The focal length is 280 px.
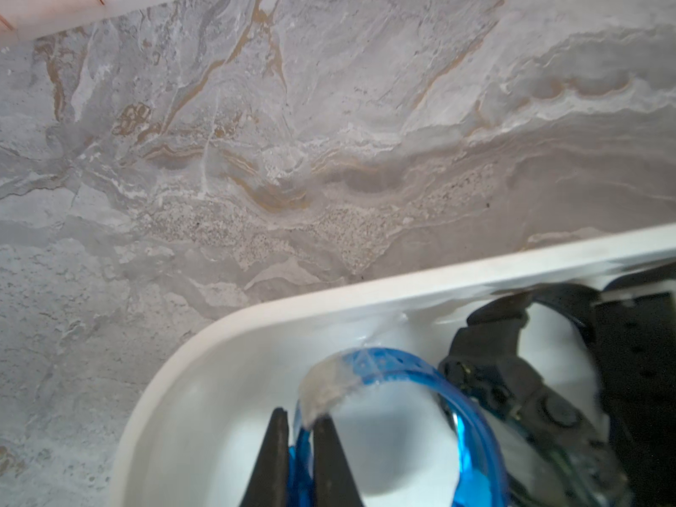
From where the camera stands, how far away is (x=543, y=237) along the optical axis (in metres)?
0.147

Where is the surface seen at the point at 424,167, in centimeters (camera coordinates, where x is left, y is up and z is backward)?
(-4.3, 4.1, -15.1)

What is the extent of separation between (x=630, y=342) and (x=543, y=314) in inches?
1.03

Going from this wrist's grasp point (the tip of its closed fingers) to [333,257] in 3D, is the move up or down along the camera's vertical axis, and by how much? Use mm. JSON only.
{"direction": "up", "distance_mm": 50}

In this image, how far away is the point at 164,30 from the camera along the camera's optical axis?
0.533ft

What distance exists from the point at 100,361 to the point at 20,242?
79 mm

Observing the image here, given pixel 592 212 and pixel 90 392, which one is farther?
pixel 592 212

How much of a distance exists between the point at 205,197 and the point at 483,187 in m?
0.142

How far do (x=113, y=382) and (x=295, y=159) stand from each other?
0.139m

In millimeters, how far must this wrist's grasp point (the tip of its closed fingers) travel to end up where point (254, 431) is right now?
40

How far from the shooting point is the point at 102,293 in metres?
0.134

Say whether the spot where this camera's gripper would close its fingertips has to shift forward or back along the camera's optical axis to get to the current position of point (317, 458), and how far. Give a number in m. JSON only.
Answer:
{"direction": "back", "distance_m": 0.025}

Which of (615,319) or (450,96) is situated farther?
(450,96)

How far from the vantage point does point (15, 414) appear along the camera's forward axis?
12.2 centimetres

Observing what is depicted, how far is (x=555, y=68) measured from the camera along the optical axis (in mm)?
164

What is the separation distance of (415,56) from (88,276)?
208mm

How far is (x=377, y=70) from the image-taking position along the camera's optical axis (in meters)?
0.161

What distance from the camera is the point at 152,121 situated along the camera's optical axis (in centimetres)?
15.1

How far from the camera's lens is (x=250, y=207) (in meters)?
0.145

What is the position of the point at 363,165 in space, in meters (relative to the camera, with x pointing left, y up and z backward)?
(-0.012, 0.042, -0.151)

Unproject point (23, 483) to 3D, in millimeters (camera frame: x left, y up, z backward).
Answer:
(151, -104, -117)

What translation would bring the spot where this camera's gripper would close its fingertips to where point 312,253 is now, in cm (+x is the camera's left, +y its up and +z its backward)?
(0.2, 5.2, -4.8)

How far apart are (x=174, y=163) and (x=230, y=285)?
0.235 ft

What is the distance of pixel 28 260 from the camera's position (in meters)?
0.135
